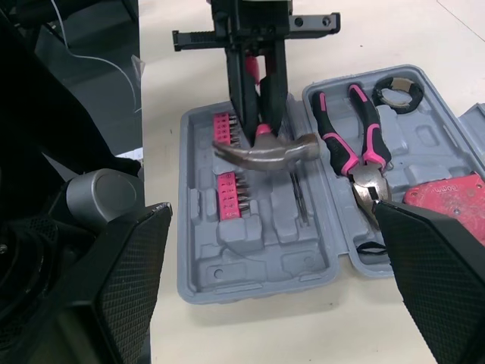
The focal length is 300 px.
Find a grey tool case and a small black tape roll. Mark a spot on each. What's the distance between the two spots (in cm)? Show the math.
Grey tool case: pixel (265, 253), depth ≈ 23.9 cm
Small black tape roll: pixel (398, 83), depth ≈ 29.4 cm
Difference across the image ≈ 20.6 cm
Depth difference = 29.4 - 23.9 = 5.5 cm
Total distance = √(difference across the image² + depth difference²) = √(20.6² + 5.5²) = 21.3 cm
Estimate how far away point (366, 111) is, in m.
0.273
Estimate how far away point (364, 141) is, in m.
0.256
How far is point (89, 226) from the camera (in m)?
0.366
